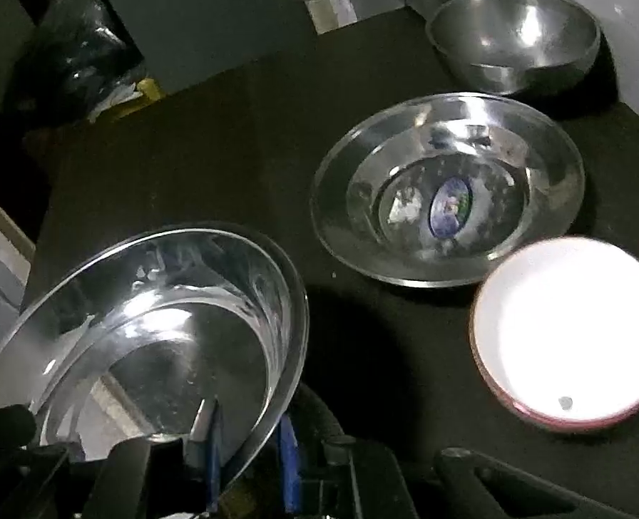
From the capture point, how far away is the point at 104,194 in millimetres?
440

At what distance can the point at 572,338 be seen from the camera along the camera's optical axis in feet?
0.629

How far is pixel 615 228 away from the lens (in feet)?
0.845

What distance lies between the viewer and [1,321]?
1015 millimetres

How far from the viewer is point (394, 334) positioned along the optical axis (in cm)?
25.9

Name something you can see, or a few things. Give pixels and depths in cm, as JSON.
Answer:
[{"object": "black table", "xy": [214, 130], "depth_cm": 45.0}, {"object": "steel bowl", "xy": [517, 37], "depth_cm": 35.5}, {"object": "steel plate", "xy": [164, 336], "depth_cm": 21.6}]

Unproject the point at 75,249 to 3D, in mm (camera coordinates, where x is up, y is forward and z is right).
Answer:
(10, 399, -198)

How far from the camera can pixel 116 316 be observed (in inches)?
9.00

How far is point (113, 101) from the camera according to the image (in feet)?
5.200

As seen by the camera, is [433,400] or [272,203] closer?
[433,400]

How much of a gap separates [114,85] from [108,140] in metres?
1.239

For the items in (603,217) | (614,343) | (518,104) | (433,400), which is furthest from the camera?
(518,104)

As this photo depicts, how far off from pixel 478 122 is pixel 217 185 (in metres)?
0.194

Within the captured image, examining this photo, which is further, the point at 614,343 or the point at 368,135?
the point at 368,135

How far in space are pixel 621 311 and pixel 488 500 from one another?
15.5 cm

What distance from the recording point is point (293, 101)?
438 millimetres

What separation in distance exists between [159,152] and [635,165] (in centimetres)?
38.4

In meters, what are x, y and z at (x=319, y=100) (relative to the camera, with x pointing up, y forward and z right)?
(0.131, 0.426, 0.002)
